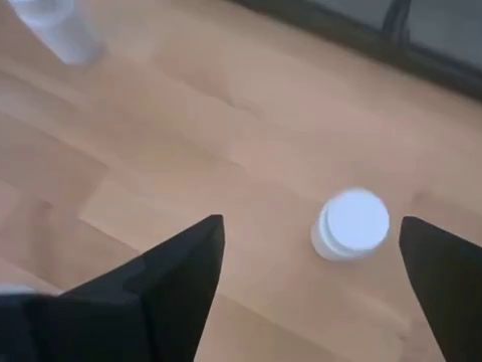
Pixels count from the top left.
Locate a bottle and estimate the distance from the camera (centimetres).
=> x=353, y=223, 18.3 cm
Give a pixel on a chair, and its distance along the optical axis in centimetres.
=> I don't see a chair.
